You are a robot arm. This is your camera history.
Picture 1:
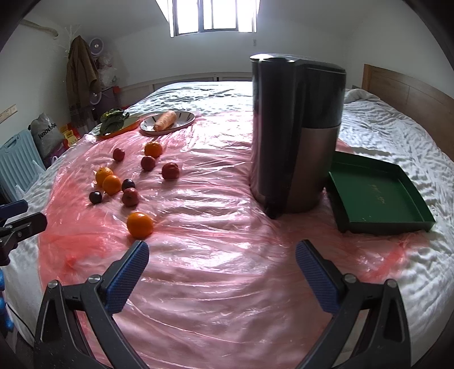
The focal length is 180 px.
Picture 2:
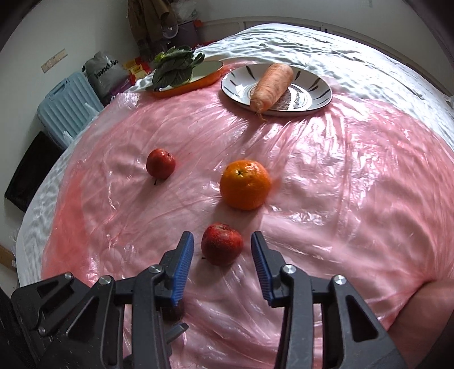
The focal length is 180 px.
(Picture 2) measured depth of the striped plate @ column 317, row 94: 239 mm
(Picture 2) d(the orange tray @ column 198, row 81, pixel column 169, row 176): 205 mm
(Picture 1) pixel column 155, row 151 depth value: 377 mm
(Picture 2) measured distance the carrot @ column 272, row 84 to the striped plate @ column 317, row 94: 112 mm
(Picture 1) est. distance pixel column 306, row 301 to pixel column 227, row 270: 92 mm
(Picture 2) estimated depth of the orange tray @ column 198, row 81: 275 mm
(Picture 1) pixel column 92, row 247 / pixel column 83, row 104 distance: 1932 mm
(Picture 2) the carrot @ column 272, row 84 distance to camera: 197 mm
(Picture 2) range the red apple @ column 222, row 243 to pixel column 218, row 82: 301 mm
